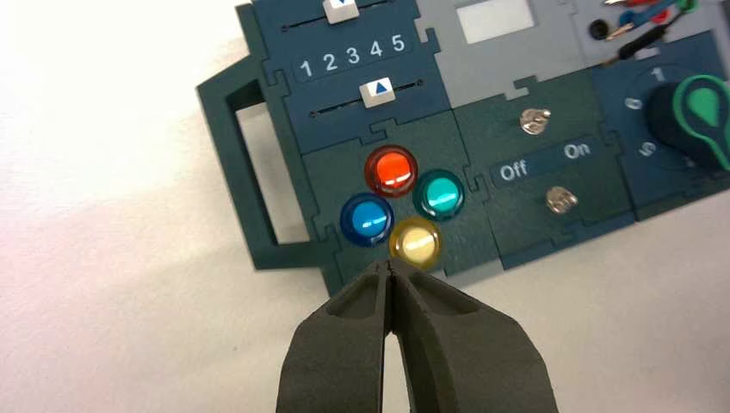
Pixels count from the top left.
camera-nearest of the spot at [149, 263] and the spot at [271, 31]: The spot at [271, 31]
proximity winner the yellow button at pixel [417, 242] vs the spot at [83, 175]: The yellow button at pixel [417, 242]
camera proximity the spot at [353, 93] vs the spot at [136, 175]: The spot at [353, 93]
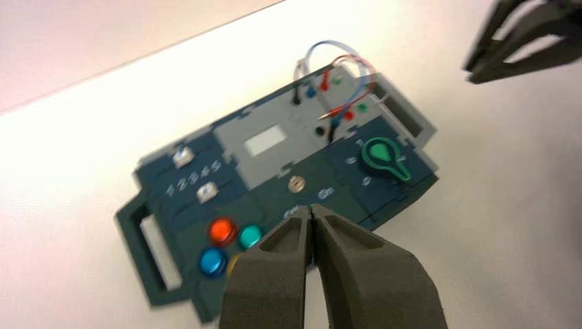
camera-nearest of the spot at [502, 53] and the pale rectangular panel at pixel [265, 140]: The spot at [502, 53]
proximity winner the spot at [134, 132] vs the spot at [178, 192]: The spot at [178, 192]
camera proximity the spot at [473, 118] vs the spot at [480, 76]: The spot at [480, 76]
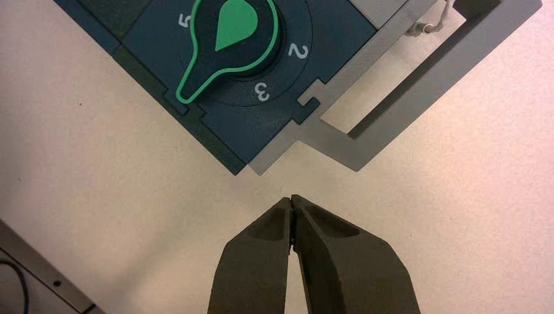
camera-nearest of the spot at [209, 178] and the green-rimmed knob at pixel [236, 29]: The green-rimmed knob at pixel [236, 29]
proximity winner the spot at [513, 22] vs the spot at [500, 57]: The spot at [513, 22]
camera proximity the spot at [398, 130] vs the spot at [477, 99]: The spot at [398, 130]
